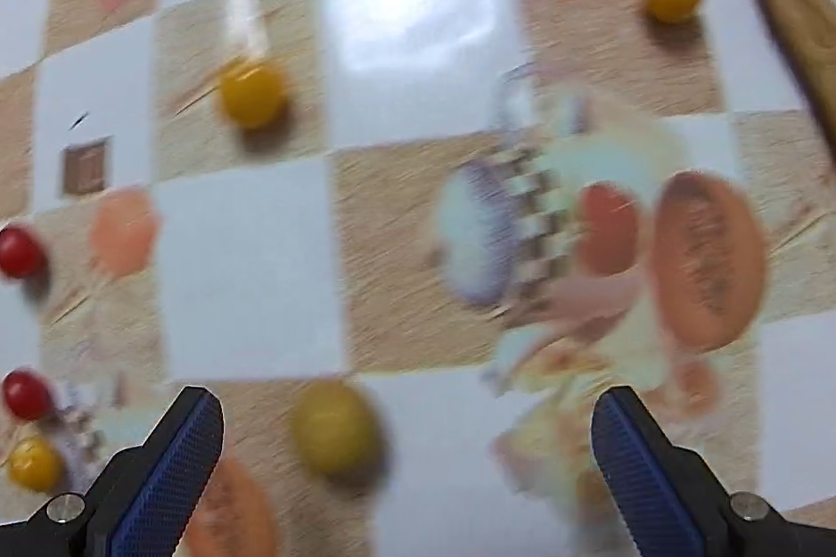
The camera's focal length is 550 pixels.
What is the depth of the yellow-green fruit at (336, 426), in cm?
14.4
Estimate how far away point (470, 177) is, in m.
0.16
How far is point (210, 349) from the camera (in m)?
0.17
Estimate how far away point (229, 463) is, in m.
0.16
